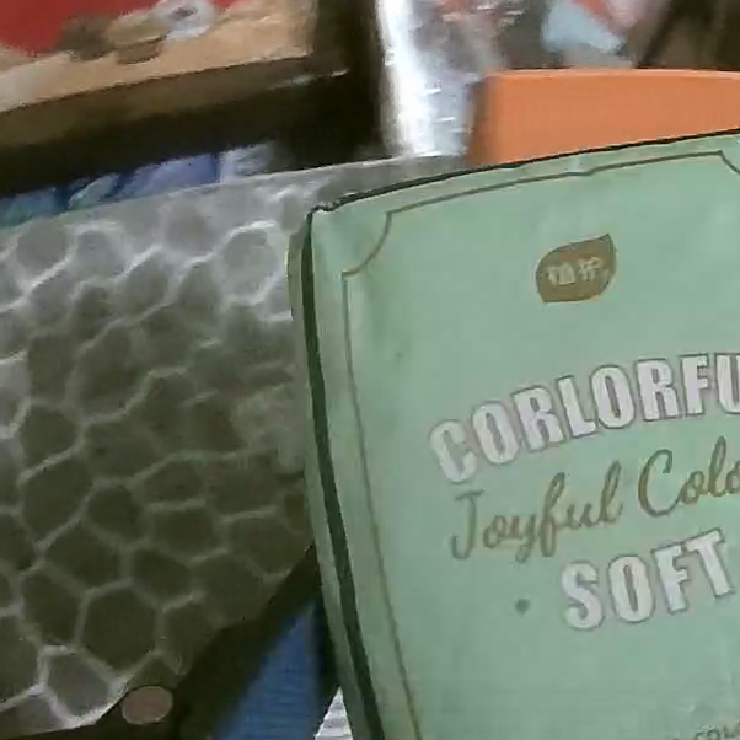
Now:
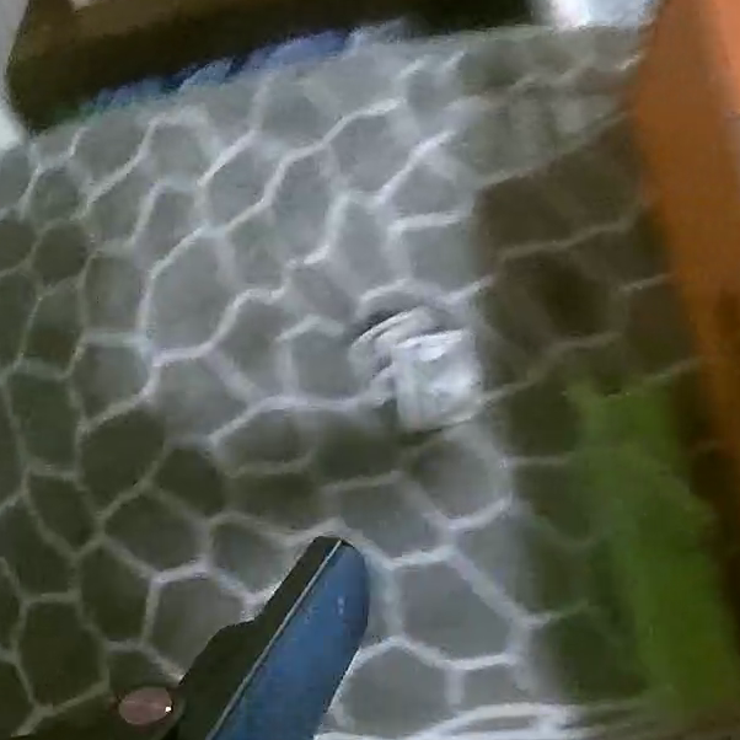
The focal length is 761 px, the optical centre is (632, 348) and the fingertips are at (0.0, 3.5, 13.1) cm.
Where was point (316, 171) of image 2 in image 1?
[209, 275]
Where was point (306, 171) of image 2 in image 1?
[202, 275]
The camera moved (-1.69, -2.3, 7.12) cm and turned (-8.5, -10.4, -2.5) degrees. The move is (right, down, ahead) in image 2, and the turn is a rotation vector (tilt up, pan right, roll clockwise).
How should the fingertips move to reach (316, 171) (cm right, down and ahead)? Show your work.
Same point in image 1: (209, 275)
Lens distortion: too large to triangulate
Estimated depth ≈ 24.6 cm
Right of the camera ≈ -11.1 cm
Down from the camera ≈ -6.2 cm
From the fingertips = (right, down, depth) − fingertips = (-11.1, -6.2, 24.6) − (0.0, 3.5, 13.1) = (-11.1, -9.7, 11.5) cm
Is that point where the fingertips would close? no
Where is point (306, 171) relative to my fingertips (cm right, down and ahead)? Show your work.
Same point in image 1: (202, 275)
Lens distortion: too large to triangulate
Estimated depth ≈ 24.5 cm
Right of the camera ≈ -11.4 cm
Down from the camera ≈ -6.2 cm
From the fingertips = (right, down, depth) − fingertips = (-11.4, -6.2, 24.5) − (0.0, 3.5, 13.1) = (-11.4, -9.7, 11.4) cm
Is that point where the fingertips would close? no
